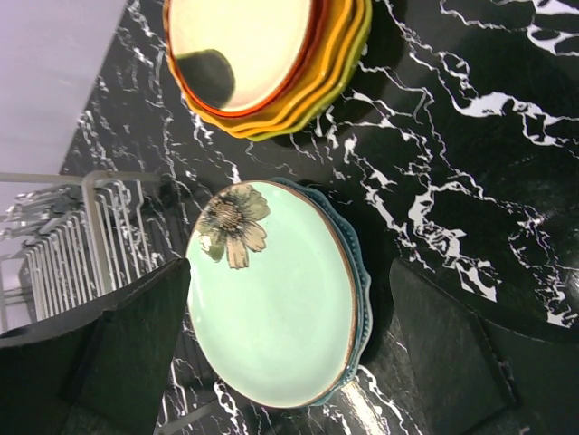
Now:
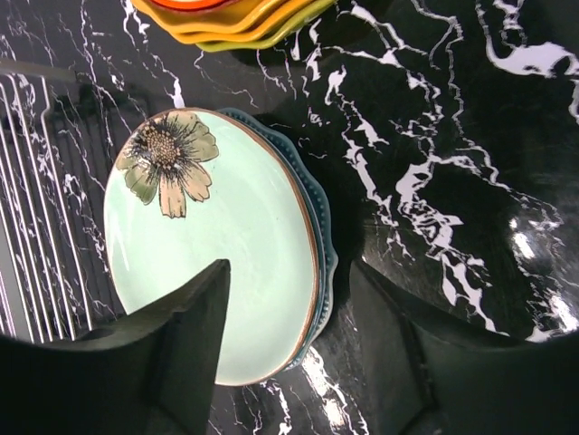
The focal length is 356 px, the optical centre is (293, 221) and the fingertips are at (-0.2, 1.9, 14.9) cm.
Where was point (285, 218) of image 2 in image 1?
[324, 251]
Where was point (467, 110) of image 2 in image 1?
[449, 148]
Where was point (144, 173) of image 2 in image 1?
[214, 237]
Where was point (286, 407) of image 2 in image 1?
[349, 433]
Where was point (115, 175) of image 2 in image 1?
[193, 242]
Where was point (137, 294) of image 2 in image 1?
[213, 338]
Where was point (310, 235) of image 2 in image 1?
[345, 260]
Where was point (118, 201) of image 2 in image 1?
[196, 263]
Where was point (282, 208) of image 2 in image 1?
[321, 244]
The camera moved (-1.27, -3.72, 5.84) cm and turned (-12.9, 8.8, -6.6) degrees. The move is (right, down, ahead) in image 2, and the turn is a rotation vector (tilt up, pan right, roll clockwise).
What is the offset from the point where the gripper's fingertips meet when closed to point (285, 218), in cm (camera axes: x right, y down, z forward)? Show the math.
Same point in image 1: (324, 251)
Lens distortion: small
Corrected for the turn = (324, 251) rotated by (12.9, -8.8, 6.6) degrees = (270, 171)
Disparity in y = 171 - 218 = -47 px
Pixels from centre = 171 - 221 = -50 px
Depth = (focal length * move down - pixels from centre * move ahead) / disparity = (356 * (-3.72) - (-50) * 5.84) / (-47) = (-1324.32 - (-292)) / (-47) = -1032.32 / (-47) = 22.0 cm
Right of the camera = (x - centre x) * depth / focal length = (285 - 293) * 22.0 / 356 = -0.5 cm
Down from the camera = (y - centre y) * depth / focal length = (218 - 221) * 22.0 / 356 = -0.2 cm
Offset = (right, down, depth) - fingertips = (-0.5, -0.2, 22.0) - (-0.2, 1.9, 14.9) = (-0.3, -2.1, 7.1) cm
Between the fingers? no
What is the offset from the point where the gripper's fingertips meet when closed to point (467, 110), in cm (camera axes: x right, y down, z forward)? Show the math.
Same point in image 1: (449, 148)
Lens distortion: small
Corrected for the turn = (449, 148) rotated by (12.9, -8.8, 6.6) degrees = (407, 82)
Disparity in x = 407 - 467 = -60 px
Pixels from centre = 407 - 293 = 114 px
Depth = (focal length * move right - pixels from centre * move ahead) / disparity = (356 * (-1.27) - 114 * 5.84) / (-60) = (-452.12 - 665.76) / (-60) = -1117.88 / (-60) = 18.6 cm
Right of the camera ~ 9.3 cm
Down from the camera ~ -5.9 cm
Offset = (right, down, depth) - fingertips = (9.3, -5.9, 18.6) - (-0.2, 1.9, 14.9) = (9.5, -7.8, 3.7) cm
Between the fingers? no
